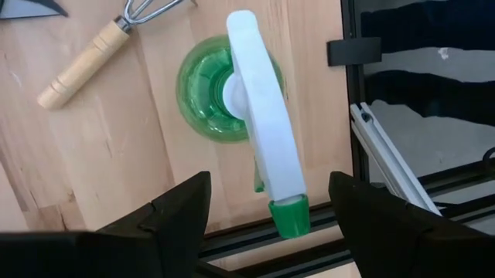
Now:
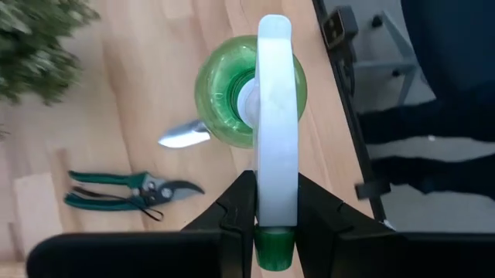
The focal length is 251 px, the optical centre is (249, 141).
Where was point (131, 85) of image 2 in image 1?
out of view
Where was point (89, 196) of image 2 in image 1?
out of view
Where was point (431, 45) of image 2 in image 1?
out of view
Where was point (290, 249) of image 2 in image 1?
on the gripper
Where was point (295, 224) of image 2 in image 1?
on the gripper
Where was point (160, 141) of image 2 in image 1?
out of view
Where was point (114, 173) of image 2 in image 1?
out of view
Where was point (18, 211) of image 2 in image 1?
out of view
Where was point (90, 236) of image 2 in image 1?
on the gripper
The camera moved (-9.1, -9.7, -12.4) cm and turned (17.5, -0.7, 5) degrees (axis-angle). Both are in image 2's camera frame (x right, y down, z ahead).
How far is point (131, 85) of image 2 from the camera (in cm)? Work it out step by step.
In image 1: out of view, so can't triangulate
Estimated depth ≈ 34.9 cm
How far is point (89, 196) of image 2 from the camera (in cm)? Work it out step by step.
In image 1: out of view, so can't triangulate
Estimated depth ≈ 31.7 cm
